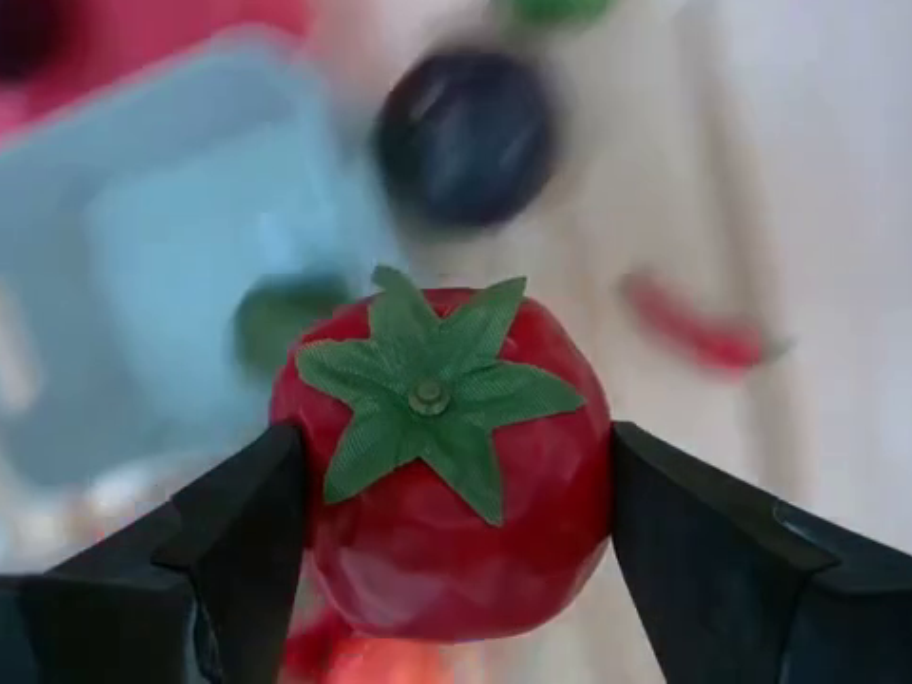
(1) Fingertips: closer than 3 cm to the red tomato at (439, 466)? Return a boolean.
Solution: True
